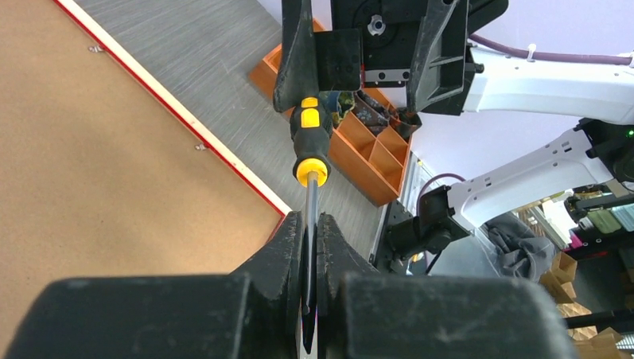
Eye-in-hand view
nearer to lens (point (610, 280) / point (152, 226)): Point (152, 226).
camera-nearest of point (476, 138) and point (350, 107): Point (350, 107).
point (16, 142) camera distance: 12 in.
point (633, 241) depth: 144 in.
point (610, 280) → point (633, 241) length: 19 in.
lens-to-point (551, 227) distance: 52 in.
